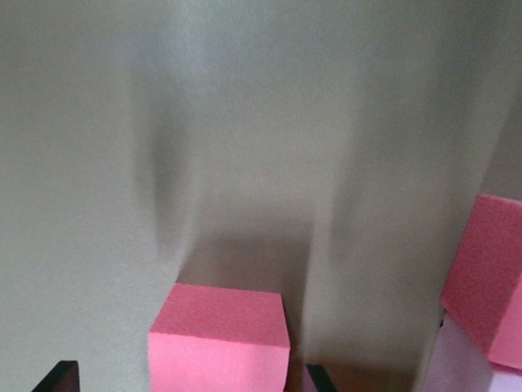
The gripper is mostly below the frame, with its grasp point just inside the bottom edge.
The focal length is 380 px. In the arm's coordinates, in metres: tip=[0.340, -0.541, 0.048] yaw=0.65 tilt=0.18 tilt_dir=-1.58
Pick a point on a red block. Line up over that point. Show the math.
Red block: at (217, 379)
Spot straight below the gripper: (192, 383)
Error right in the image ≈ 0.012 m
Error up in the image ≈ 0.006 m
Image right, in the arm's axes = (cos(yaw), sin(yaw)) = (cos(0.65), sin(0.65)) = (0.796, 0.605)
Image up, in the arm's axes = (-sin(yaw), cos(yaw)) = (-0.605, 0.796)
Move = error right * image right + error up * image up = 0.012 * (0.796, 0.605) + 0.006 * (-0.605, 0.796) = (0.006, 0.012) m
Target = tip + move = (0.340, -0.541) + (0.006, 0.012) = (0.346, -0.529) m
Length of the move = sqrt(0.006^2 + 0.012^2) = 0.013 m
Already lined up (within 0.02 m)? 0.013 < 0.02, so yes
